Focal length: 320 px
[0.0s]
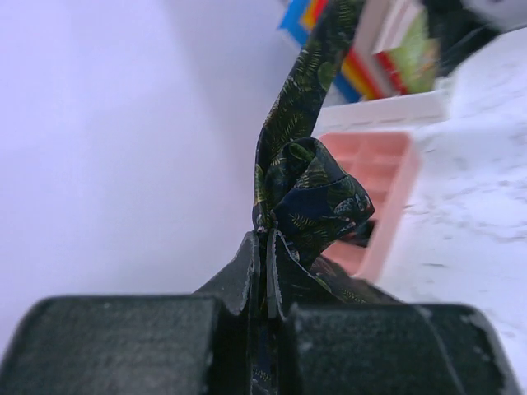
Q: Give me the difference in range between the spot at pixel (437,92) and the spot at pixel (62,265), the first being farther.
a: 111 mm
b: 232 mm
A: a
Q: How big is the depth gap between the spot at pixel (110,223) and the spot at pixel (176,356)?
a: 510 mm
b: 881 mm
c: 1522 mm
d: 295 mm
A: a
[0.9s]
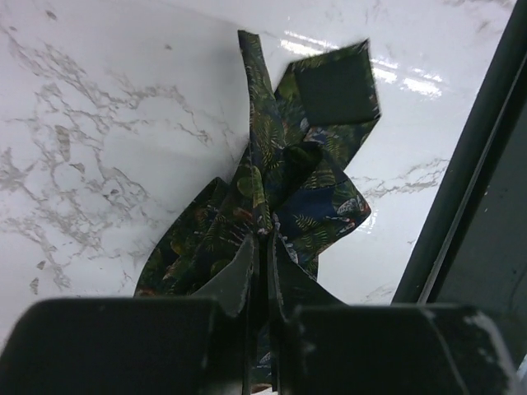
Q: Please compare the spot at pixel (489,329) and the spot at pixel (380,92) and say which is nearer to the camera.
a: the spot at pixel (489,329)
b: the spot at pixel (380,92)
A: a
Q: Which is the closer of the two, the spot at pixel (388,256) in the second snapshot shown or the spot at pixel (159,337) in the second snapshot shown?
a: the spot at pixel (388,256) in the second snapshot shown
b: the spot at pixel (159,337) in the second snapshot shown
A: b
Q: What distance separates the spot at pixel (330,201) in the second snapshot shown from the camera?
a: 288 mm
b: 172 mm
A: b
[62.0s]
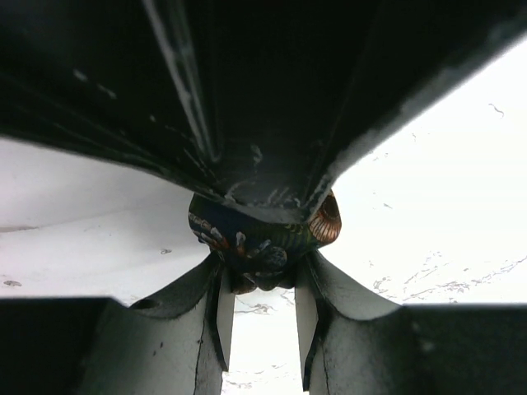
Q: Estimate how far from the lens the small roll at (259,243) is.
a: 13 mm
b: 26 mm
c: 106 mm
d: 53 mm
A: c
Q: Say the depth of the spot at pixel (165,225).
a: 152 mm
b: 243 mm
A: a
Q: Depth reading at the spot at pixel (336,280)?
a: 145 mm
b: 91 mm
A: b
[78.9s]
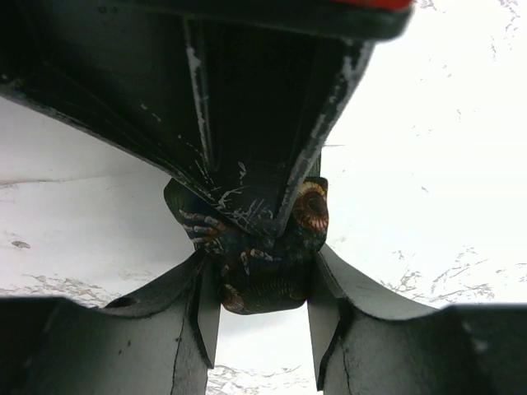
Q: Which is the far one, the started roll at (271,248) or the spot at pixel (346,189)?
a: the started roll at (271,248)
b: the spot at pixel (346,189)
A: b
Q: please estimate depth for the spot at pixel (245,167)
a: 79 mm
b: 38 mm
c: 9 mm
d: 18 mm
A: a
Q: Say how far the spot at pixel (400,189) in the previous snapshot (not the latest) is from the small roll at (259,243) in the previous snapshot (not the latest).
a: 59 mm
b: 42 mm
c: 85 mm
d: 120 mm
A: c
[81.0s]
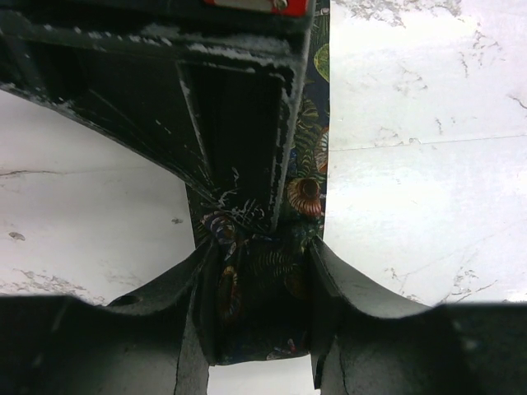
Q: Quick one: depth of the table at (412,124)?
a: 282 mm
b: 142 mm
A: b
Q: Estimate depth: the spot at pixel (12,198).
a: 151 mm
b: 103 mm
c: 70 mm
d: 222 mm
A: a
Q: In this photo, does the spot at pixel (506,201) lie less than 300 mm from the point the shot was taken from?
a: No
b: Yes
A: b
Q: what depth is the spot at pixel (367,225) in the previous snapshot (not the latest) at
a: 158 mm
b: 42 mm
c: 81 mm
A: a
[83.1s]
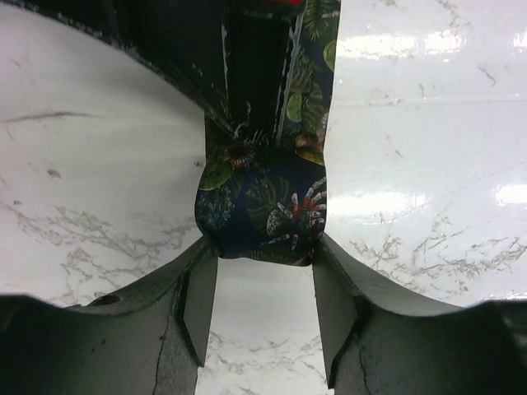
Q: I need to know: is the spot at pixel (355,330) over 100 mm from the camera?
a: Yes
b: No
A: b
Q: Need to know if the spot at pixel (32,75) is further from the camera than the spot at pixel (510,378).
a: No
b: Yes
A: b
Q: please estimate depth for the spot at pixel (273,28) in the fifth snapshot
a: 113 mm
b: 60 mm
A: b
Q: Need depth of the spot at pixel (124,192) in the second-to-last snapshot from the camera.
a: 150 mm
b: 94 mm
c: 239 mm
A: a
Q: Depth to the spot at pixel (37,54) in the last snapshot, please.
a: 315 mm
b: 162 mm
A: b
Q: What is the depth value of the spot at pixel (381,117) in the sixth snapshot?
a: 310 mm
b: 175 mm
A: b
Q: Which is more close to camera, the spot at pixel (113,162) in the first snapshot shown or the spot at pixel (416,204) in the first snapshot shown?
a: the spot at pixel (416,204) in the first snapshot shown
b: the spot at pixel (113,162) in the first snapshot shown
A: b
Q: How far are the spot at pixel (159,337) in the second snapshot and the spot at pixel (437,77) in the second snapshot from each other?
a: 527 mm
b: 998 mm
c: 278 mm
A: c
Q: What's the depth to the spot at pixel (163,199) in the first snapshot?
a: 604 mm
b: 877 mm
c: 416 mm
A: a
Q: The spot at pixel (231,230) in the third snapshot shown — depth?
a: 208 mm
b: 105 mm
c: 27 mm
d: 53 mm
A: b
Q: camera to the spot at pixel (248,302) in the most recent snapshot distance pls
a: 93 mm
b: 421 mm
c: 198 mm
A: c
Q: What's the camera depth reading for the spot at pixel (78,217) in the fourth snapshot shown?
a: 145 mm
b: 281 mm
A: a
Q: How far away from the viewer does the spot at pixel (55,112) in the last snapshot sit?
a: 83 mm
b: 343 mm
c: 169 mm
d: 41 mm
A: c
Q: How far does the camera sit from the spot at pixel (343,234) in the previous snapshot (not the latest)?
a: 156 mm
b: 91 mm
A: a
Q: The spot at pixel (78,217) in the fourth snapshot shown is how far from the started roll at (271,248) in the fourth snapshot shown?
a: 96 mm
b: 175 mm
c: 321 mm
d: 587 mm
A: a
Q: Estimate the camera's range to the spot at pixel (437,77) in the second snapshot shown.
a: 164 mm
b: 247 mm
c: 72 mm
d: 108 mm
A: b
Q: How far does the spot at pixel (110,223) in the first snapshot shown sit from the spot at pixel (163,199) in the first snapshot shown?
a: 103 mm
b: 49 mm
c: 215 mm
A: a
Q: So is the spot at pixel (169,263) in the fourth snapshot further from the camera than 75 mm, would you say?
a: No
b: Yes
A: b
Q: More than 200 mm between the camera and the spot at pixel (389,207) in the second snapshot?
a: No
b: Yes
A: b
